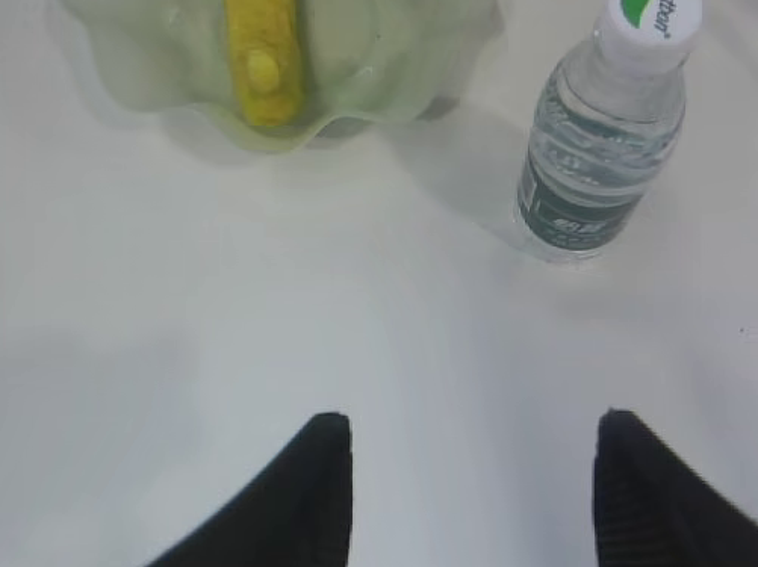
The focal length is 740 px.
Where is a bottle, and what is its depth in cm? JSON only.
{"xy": [608, 114], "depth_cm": 27.3}
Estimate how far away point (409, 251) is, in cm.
39.7
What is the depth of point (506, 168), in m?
0.416
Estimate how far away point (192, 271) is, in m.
0.390
